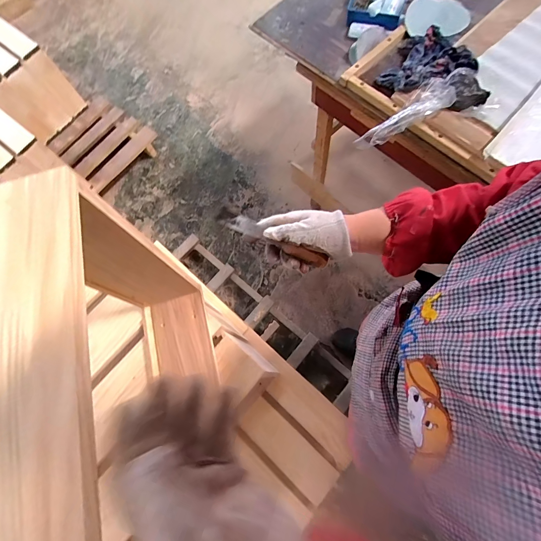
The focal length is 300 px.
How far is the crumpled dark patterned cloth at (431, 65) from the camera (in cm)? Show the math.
Opposite edges: (398, 47), (484, 103)
Physical span ≈ 24.9 cm
Apparent span = √((484 - 398)² + (103 - 47)²) = 103 px
Depth = focal length · physical span / apparent span = 300 · 24.9 / 103 = 72.5 cm
